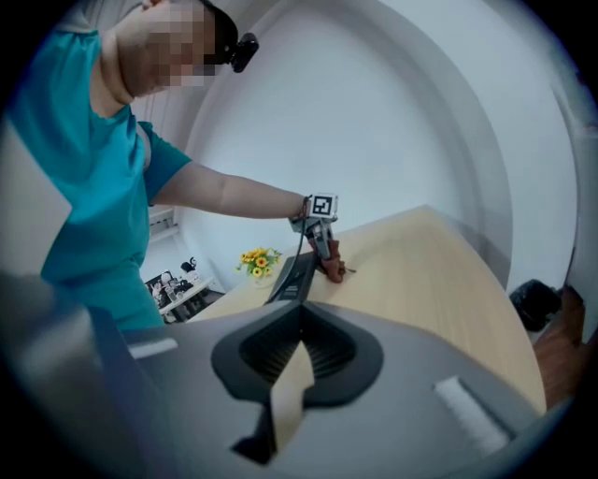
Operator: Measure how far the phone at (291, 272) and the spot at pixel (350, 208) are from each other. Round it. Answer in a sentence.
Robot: I get 23 inches.
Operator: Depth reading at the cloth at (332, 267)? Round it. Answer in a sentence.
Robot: I'd say 16 inches.
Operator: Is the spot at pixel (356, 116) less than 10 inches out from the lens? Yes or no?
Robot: no
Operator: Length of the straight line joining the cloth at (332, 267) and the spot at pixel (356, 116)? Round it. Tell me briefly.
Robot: approx 30 inches
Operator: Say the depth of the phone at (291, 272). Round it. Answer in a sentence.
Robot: Its depth is about 15 inches.
